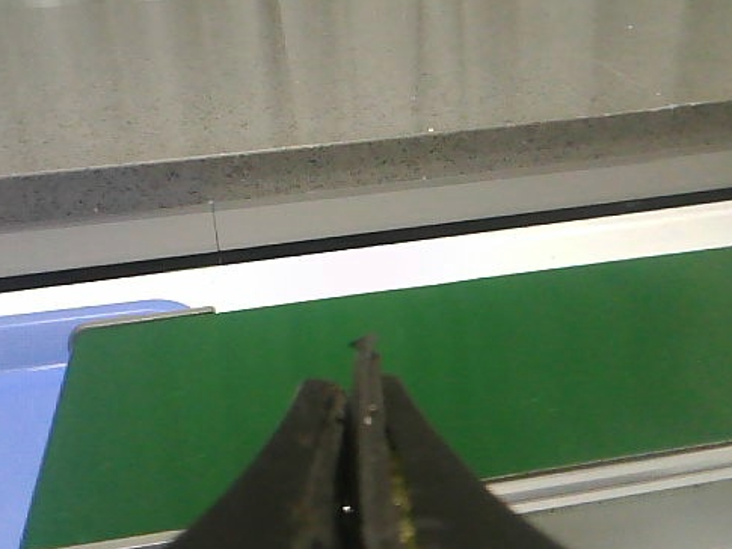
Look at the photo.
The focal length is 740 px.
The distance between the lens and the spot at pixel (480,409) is 13.5in.
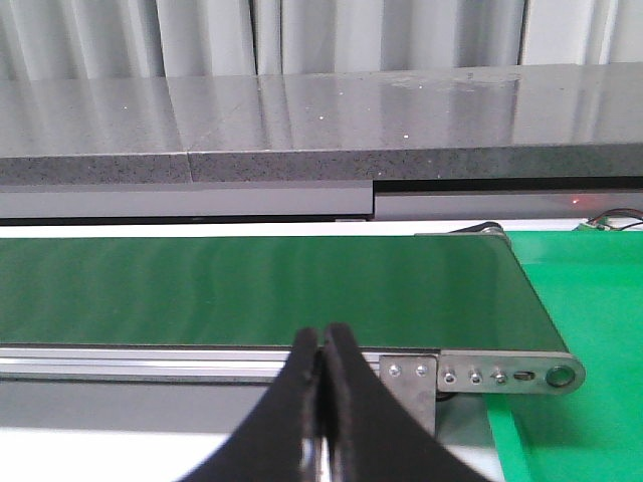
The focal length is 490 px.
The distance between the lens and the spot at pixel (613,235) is 19.3in.
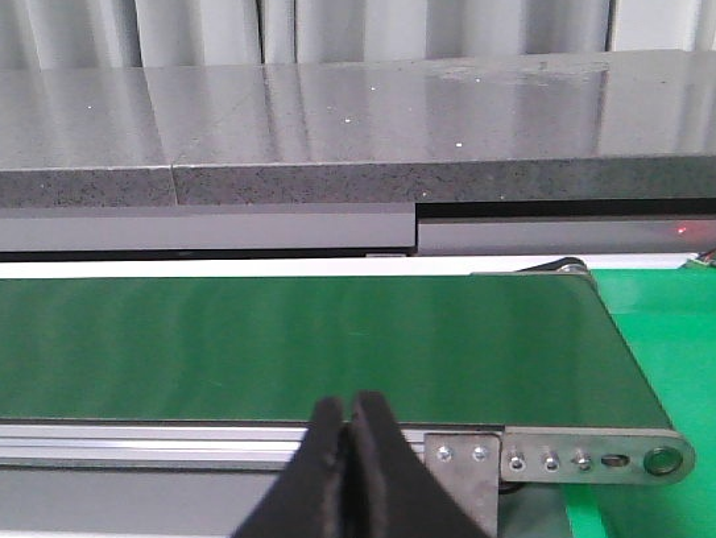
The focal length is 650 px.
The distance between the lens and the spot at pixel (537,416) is 11.7in.
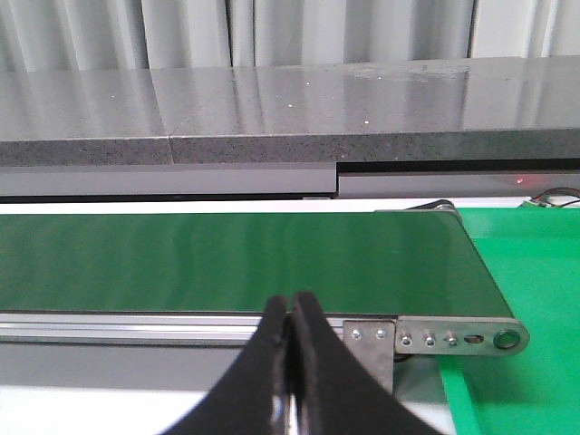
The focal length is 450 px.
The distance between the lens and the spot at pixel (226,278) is 13.3in.
